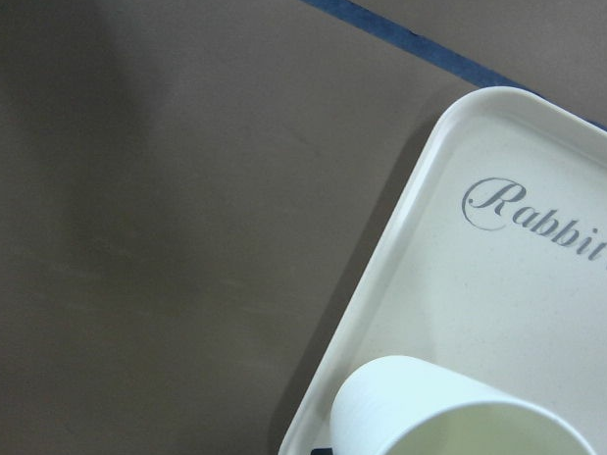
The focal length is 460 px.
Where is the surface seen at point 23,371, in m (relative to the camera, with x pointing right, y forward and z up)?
(-0.125, 0.203, -0.064)

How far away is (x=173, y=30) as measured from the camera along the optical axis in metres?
0.210

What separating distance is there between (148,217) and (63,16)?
0.323ft

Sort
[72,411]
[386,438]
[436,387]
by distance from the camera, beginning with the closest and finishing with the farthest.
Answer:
1. [386,438]
2. [436,387]
3. [72,411]

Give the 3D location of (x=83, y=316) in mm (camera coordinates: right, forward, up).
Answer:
(-99, 205, -40)

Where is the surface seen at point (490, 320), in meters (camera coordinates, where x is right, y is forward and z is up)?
(0.089, 0.215, -0.044)

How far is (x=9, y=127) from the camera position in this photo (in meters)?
0.204

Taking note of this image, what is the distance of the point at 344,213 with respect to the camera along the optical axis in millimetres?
213

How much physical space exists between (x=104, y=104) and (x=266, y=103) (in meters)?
0.073

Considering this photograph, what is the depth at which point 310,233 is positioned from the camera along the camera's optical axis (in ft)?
0.695

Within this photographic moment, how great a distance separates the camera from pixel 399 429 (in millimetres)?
143

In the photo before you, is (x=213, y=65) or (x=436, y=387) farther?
(x=213, y=65)

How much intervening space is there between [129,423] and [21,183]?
0.388 ft

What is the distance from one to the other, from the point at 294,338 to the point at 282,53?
13.2cm

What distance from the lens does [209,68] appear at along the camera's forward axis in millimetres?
210

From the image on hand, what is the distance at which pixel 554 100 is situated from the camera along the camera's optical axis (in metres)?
0.220

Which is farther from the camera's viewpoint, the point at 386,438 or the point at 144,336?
the point at 144,336

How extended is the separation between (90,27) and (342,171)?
0.431 feet

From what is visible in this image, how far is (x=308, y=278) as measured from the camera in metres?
0.212

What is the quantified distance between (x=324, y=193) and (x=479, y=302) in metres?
0.090

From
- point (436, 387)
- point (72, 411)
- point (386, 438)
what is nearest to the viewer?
point (386, 438)

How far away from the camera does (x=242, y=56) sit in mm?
211

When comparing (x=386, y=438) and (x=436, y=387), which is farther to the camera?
(x=436, y=387)
